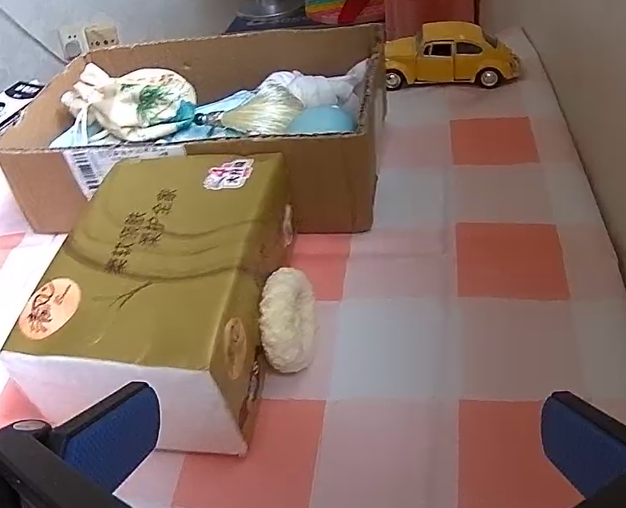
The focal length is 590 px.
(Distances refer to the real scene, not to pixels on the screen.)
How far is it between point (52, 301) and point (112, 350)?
4.4 centimetres

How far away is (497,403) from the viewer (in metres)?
0.230

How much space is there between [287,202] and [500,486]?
0.167 m

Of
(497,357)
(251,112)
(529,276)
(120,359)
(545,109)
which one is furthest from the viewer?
(545,109)

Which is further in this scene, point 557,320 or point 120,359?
point 557,320

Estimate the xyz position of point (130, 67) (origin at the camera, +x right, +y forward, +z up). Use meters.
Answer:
(-0.138, 0.418, 0.139)

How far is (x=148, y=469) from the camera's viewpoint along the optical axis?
0.232 m

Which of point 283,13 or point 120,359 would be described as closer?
point 120,359

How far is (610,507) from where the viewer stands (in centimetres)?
6.4

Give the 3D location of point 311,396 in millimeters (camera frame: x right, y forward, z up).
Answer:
(-1, 249, -61)

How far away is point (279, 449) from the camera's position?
0.759 feet

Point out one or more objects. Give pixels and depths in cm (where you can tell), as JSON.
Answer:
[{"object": "gold tissue pack", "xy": [165, 265], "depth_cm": 23.2}, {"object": "cream drawstring pouch", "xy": [133, 102], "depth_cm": 34.6}, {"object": "cardboard box", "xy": [181, 178], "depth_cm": 27.9}, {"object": "cream fluffy ring", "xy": [288, 317]}, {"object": "yellow toy car", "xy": [450, 54], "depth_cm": 42.3}]

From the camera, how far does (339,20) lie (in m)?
1.038

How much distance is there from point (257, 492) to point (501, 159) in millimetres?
247

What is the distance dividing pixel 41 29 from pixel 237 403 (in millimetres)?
1494

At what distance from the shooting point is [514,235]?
0.303m

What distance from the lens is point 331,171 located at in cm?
29.3

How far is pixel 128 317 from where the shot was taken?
21.4 centimetres
